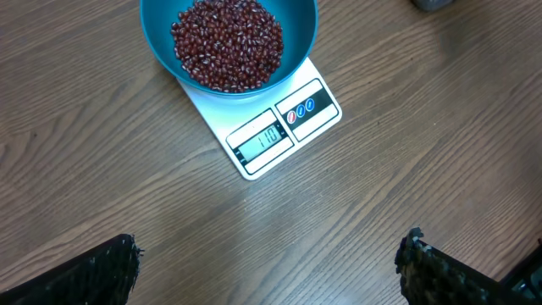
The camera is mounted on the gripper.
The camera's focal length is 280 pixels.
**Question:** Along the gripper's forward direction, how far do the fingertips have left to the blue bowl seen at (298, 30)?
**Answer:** 26.2 cm

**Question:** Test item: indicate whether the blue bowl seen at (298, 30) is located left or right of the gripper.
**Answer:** right

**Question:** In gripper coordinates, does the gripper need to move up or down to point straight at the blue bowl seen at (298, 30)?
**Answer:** up

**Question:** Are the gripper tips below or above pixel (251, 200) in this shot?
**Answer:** below

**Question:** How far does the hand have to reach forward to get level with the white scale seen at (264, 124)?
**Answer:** 24.4 cm

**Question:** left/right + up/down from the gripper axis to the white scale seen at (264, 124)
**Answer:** 0.9 cm left, then 4.3 cm down

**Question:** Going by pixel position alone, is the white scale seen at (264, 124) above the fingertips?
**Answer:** yes

